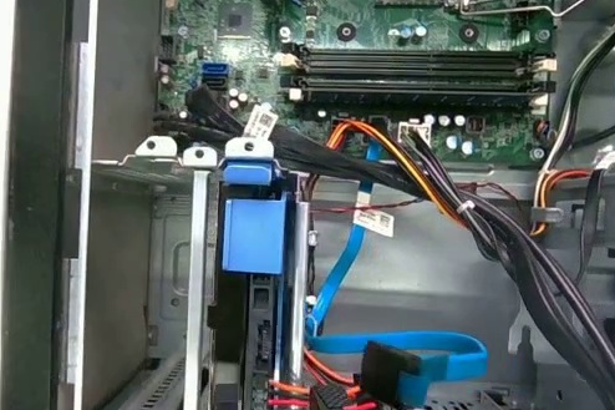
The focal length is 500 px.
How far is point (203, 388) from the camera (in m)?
0.187
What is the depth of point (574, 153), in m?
0.302
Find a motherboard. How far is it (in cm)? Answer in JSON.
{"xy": [320, 16], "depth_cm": 31.4}
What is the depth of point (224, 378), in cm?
18.3
